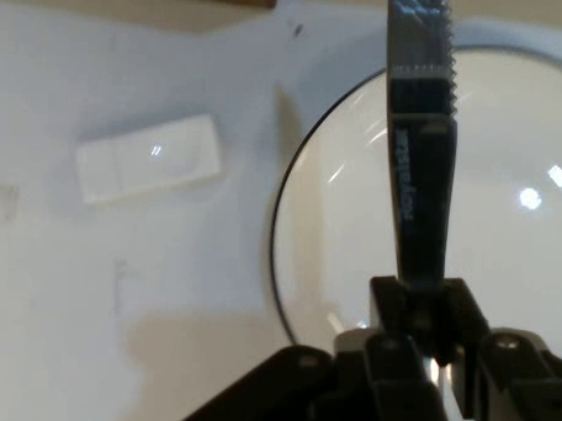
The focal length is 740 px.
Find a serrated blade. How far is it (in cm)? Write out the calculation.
Pixel: (420, 74)
Edges: (387, 94), (452, 92)
Span in pixels = √((452 − 387)² + (94 − 92)²) = 65 px
Physical span ≈ 1.3 cm
Depth = focal length × physical span ÷ span in pixels = 740 × 1.3 ÷ 65 = 14.8 cm
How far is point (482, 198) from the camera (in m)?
0.369
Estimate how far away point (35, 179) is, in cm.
40.2
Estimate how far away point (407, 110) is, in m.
0.153
